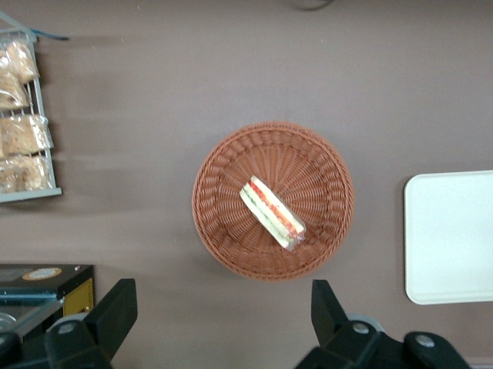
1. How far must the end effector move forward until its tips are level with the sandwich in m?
0.341
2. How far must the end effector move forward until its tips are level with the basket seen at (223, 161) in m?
0.412
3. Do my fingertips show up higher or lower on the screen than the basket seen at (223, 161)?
lower
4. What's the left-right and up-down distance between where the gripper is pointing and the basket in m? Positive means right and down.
-0.032, -0.037
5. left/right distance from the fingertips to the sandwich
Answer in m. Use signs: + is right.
+0.054
